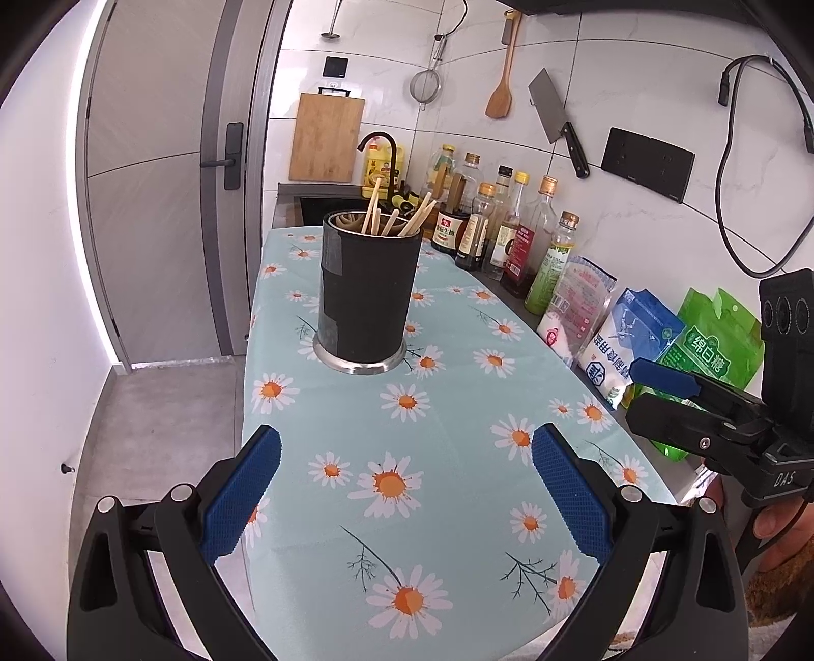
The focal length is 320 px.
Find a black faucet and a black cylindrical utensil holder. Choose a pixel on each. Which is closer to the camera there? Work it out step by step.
Black faucet: pixel (391, 189), depth ≈ 110.7 cm
Black cylindrical utensil holder: pixel (366, 283), depth ≈ 30.7 cm
Depths: 30.7 < 110.7
Closer to the camera: black cylindrical utensil holder
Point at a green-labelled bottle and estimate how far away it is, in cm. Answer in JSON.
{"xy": [541, 292], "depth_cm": 55.8}
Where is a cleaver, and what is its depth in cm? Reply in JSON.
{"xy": [547, 101], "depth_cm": 48.4}
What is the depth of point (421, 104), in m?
1.031
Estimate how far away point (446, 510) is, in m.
0.243
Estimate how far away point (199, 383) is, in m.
1.345
